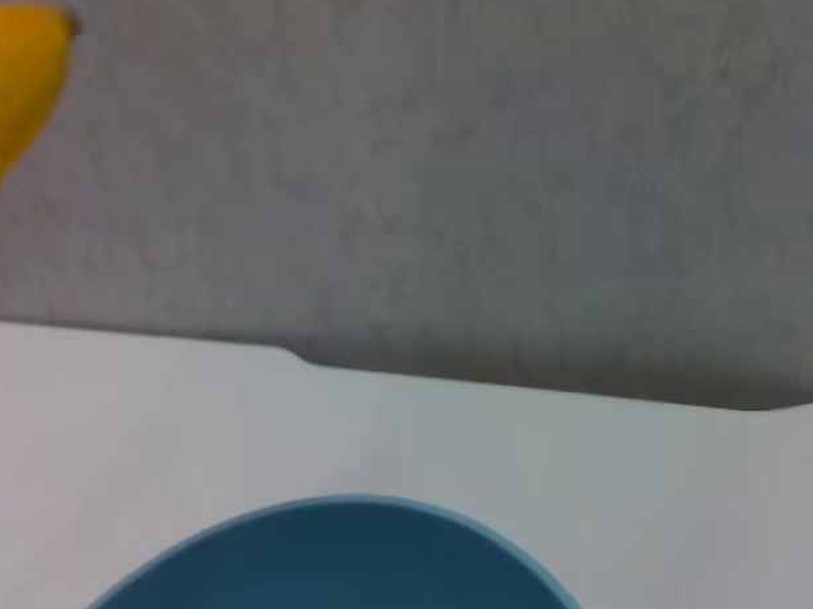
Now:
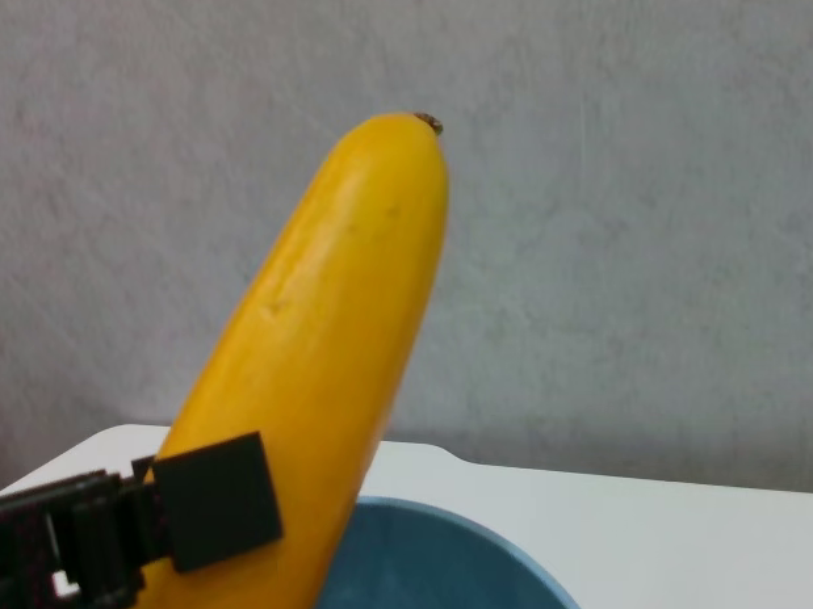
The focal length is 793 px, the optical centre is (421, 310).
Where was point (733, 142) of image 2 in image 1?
[579, 49]
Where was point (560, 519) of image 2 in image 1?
[389, 414]
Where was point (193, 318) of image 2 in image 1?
[37, 201]
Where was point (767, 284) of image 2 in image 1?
[601, 196]
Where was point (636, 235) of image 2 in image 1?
[484, 140]
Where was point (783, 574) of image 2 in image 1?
[582, 466]
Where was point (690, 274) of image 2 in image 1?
[532, 183]
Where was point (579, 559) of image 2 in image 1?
[400, 450]
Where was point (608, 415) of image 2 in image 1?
[450, 320]
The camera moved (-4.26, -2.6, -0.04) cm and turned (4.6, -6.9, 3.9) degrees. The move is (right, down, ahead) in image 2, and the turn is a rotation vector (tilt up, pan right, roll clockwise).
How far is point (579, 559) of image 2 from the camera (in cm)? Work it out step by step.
Match in image 1: (400, 450)
Lens distortion: small
Without the rotation = (400, 450) rotated by (-4.6, 6.9, -3.9) degrees = (508, 515)
Shift in x = 508 - 579 = -71 px
Pixels from centre = 508 - 421 = 87 px
Depth = (focal length · move right - pixels from centre · move ahead) / shift = (793 · (-4.26) - 87 · (-0.04)) / (-71) = (-3378.18 - (-3.48)) / (-71) = -3374.7 / (-71) = 47.5 cm
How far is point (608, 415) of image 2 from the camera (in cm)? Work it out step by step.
Match in image 1: (450, 320)
Lens distortion: small
Without the rotation = (450, 320) rotated by (-4.6, 6.9, -3.9) degrees = (550, 379)
Shift in x = 550 - 608 = -58 px
Pixels from centre = 550 - 421 = 129 px
Depth = (focal length · move right - pixels from centre · move ahead) / shift = (793 · (-4.26) - 129 · (-0.04)) / (-58) = (-3378.18 - (-5.16)) / (-58) = -3373.02 / (-58) = 58.2 cm
